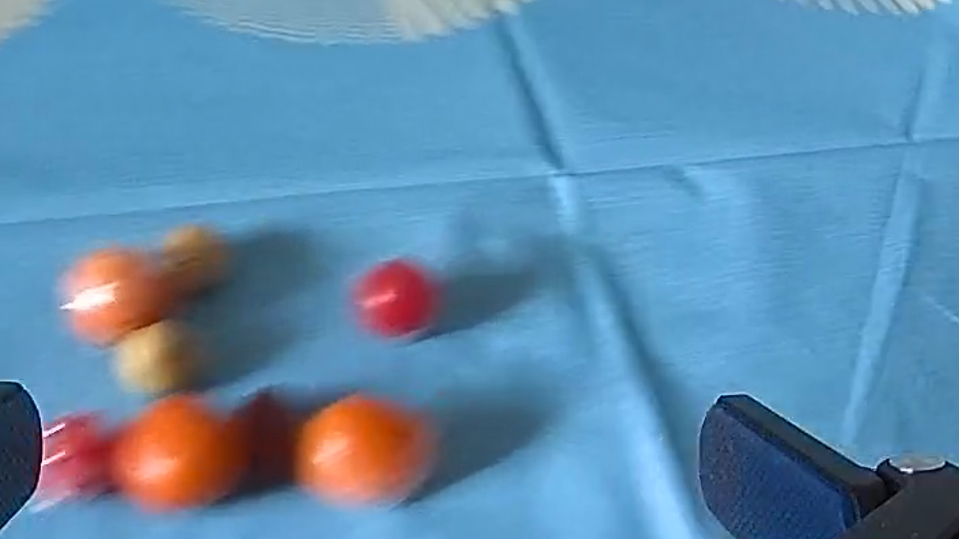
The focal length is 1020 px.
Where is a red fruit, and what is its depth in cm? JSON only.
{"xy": [398, 300], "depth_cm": 35.8}
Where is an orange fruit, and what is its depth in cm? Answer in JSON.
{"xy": [362, 452], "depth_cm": 30.5}
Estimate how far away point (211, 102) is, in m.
0.482
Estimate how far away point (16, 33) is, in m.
0.533
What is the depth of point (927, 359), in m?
0.347
